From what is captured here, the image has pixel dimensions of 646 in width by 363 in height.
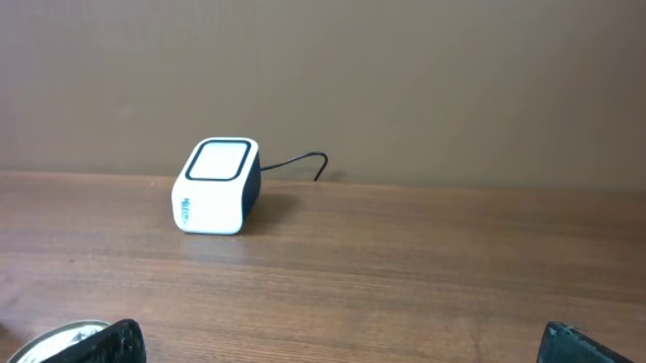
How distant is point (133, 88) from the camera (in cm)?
66.7

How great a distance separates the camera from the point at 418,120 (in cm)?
60.3

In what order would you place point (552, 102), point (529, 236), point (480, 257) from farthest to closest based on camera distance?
point (552, 102) > point (529, 236) > point (480, 257)

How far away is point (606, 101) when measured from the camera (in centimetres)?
54.5

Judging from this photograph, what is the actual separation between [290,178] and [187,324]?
34.3 centimetres

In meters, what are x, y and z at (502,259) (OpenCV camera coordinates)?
(0.199, 0.086, 0.440)

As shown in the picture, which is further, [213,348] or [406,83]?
[406,83]

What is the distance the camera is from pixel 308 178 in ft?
2.207

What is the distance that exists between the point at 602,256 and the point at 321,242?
1.042ft

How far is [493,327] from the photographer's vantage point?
1.145 ft

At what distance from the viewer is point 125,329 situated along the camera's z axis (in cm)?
8.9

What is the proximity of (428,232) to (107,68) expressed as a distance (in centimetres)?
55.1

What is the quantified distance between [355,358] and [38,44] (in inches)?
26.90

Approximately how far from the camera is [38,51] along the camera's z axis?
2.193 ft

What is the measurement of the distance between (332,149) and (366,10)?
207 mm

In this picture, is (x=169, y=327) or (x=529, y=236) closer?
(x=169, y=327)

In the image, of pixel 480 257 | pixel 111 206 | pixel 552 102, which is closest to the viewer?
pixel 480 257

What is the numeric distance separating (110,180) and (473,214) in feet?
1.891

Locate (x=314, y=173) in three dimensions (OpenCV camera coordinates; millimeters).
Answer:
(-12, -13, 667)

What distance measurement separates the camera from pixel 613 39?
515mm

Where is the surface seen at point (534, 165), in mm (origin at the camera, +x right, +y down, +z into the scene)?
(317, -24, 598)

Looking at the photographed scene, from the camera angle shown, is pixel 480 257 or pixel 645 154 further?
pixel 645 154

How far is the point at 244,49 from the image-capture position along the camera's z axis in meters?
0.610
